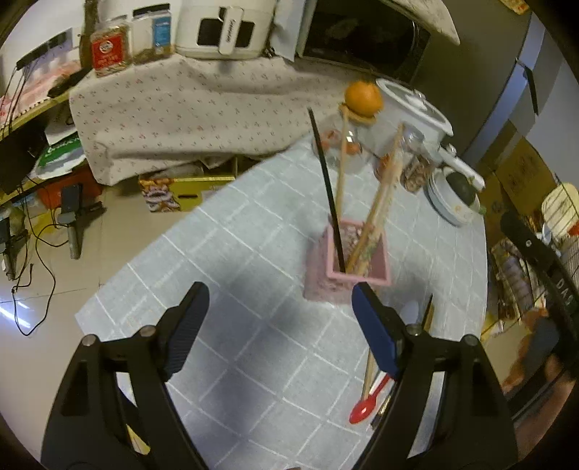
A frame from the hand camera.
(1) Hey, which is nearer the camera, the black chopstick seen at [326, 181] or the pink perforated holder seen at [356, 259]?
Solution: black chopstick
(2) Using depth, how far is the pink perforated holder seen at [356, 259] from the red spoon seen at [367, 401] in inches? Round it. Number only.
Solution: 8
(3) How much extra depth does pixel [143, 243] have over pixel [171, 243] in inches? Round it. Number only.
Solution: 10
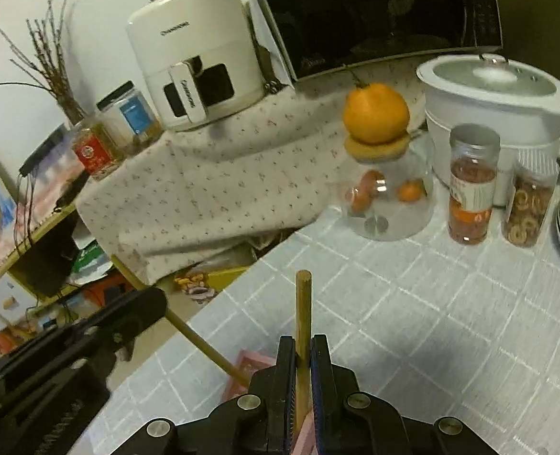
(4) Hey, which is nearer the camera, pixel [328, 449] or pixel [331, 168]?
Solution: pixel [328, 449]
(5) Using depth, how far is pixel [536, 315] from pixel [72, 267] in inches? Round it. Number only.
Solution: 42
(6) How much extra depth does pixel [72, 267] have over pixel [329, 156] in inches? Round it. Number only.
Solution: 6
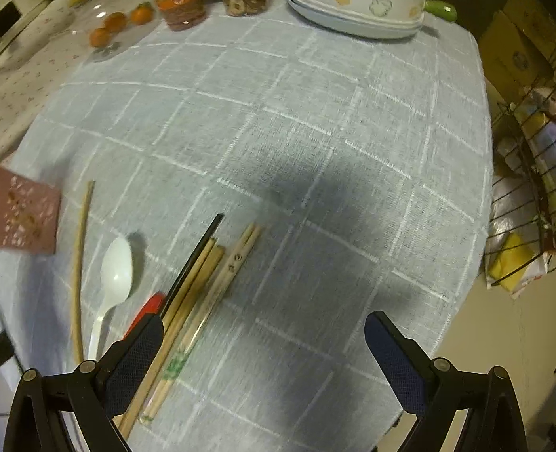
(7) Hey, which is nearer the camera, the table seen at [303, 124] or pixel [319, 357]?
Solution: pixel [319, 357]
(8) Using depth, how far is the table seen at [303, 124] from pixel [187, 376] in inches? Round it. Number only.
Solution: 8
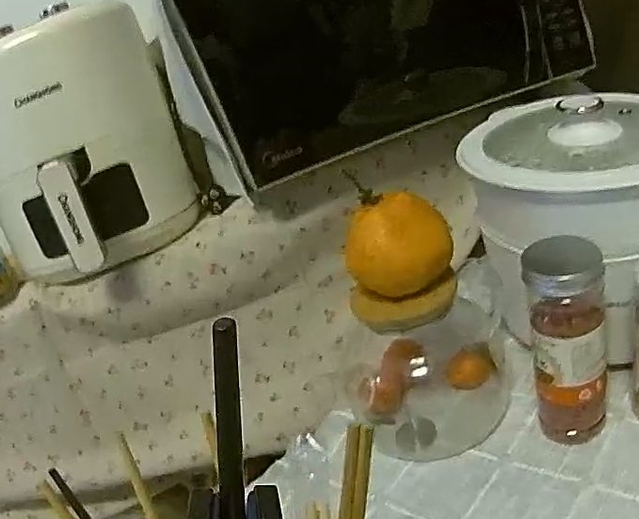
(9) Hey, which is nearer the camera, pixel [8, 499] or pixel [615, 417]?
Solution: pixel [615, 417]
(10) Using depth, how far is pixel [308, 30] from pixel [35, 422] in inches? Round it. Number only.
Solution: 21
